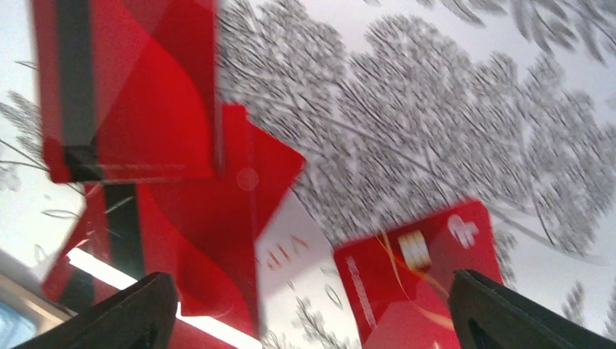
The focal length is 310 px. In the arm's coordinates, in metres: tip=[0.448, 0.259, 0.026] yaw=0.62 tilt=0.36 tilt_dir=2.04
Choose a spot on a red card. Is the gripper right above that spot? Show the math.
Red card: pixel (396, 265)
Going straight down, the gripper lands at: (314, 271)
Gap right in the image ≈ 0.029 m
Gap up in the image ≈ 0.001 m
Image right, in the arm's axes = (cos(yaw), sin(yaw)) = (cos(0.62), sin(0.62)) = (0.814, 0.581)
Image up, in the arm's axes = (-sin(yaw), cos(yaw)) = (-0.581, 0.814)
Move = gap right × image right + gap up × image up = 0.029 × (0.814, 0.581) + 0.001 × (-0.581, 0.814) = (0.023, 0.018) m
Target = tip + move = (0.448, 0.259) + (0.023, 0.018) = (0.471, 0.277) m
Distance to move = √(0.023² + 0.018²) = 0.029 m
Lined up (within 0.02 m)? 0.029 ≥ 0.02, so no
